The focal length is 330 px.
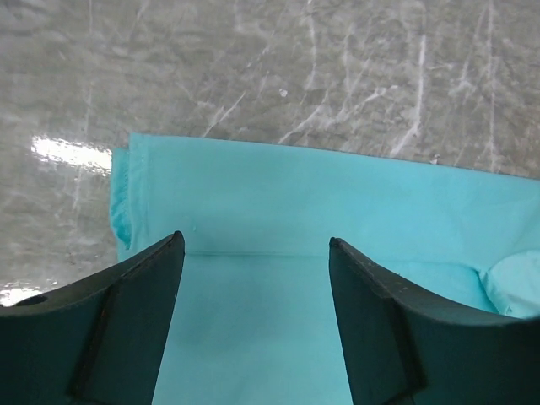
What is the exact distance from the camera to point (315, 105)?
28.7 centimetres

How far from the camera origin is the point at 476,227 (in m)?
0.353

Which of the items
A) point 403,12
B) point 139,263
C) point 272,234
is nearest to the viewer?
point 139,263

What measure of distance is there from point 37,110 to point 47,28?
0.055 meters

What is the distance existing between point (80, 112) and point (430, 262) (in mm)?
336

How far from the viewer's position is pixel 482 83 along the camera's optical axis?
0.362 metres

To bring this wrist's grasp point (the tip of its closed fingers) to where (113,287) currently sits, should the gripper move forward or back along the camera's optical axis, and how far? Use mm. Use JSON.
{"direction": "back", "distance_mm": 63}

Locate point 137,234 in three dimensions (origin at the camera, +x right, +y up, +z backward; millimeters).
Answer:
(-92, -21, -229)

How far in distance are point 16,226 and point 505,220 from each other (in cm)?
45.8

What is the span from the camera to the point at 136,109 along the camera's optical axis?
9.25 inches

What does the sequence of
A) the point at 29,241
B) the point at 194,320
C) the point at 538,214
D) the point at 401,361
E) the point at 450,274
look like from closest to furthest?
the point at 401,361 < the point at 29,241 < the point at 194,320 < the point at 450,274 < the point at 538,214

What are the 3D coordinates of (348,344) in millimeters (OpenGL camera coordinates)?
(28, -48, -113)

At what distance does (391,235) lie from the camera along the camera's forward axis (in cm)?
31.3

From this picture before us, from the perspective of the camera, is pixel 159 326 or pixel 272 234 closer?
pixel 159 326

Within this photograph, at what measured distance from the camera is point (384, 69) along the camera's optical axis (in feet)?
1.027

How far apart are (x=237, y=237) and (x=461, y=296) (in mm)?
263

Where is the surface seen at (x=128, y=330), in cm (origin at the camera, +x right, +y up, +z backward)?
(-4.0, -3.6, -9.3)

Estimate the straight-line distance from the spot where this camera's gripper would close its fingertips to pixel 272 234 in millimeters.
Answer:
121

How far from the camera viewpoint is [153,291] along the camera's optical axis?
0.369 feet

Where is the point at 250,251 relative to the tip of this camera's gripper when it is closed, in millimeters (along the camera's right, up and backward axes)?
(-9, -20, -113)

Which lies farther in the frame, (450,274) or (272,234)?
(450,274)

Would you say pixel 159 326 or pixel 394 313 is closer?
pixel 394 313

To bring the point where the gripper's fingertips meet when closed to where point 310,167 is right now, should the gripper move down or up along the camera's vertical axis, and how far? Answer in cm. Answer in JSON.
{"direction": "up", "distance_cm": 4.8}

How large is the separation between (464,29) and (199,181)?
33.0cm

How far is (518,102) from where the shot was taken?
0.385 meters

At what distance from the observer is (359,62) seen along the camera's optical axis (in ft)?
0.994

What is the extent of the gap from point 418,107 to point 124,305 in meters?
0.330
